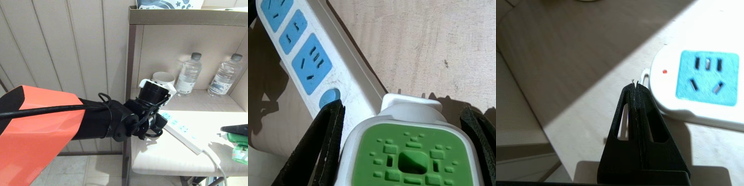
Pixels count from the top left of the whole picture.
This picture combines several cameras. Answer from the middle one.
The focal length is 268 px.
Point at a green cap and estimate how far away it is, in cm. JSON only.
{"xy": [411, 170], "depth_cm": 8.4}
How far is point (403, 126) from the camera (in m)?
0.091
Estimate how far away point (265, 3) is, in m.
0.240
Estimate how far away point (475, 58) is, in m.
0.158
